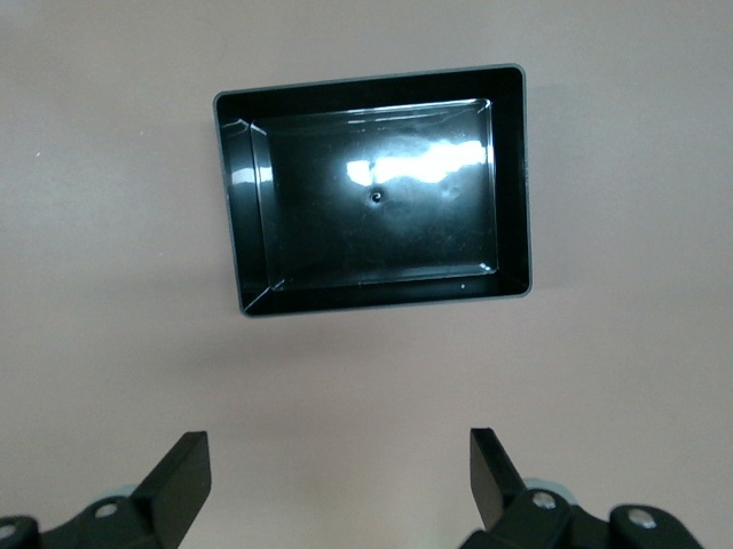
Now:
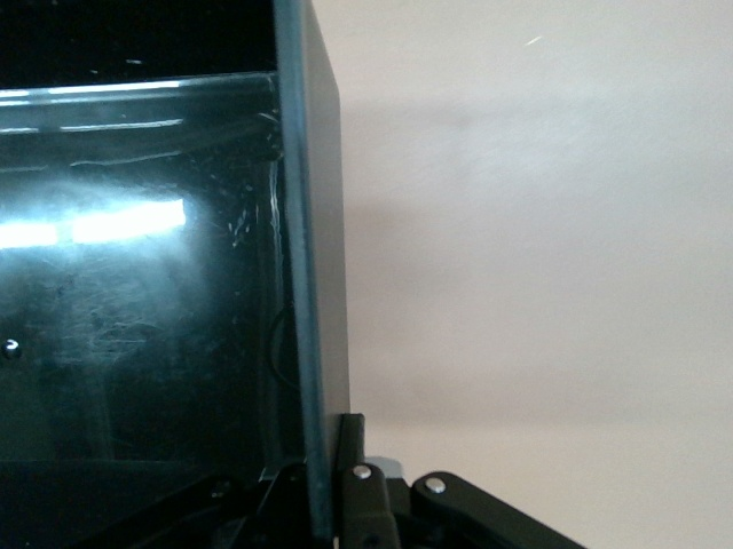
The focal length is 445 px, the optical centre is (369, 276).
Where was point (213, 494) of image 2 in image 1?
on the gripper
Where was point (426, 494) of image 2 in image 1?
on the gripper
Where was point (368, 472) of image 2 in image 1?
on the gripper
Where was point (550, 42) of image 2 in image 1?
hidden
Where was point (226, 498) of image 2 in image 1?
on the gripper
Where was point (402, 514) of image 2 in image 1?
on the gripper
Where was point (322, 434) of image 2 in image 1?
on the gripper
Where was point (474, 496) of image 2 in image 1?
on the gripper
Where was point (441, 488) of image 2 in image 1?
on the gripper
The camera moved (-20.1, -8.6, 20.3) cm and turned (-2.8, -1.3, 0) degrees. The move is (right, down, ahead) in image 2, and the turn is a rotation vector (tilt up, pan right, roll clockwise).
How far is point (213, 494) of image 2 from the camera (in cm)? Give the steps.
Match in image 1: it moves with the camera, so can't triangulate
Estimated depth ≈ 10.6 cm
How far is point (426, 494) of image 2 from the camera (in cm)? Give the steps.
Match in image 1: it moves with the camera, so can't triangulate
Estimated depth ≈ 10.5 cm
